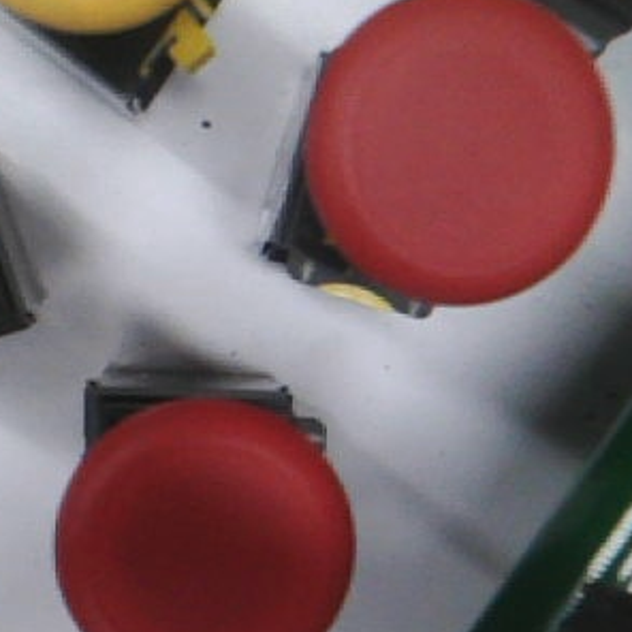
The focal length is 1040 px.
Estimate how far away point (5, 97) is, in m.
0.192
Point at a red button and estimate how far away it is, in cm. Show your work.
Pixel: (206, 543)
Opposite edges: (56, 545), (355, 545)
Apparent span = 355 - 56 = 299 px
True span ≈ 3.8 cm
Depth = focal length × true span / apparent span = 1040 × 3.8 / 299 = 13.2 cm
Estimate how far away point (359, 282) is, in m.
0.164
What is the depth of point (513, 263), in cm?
12.9
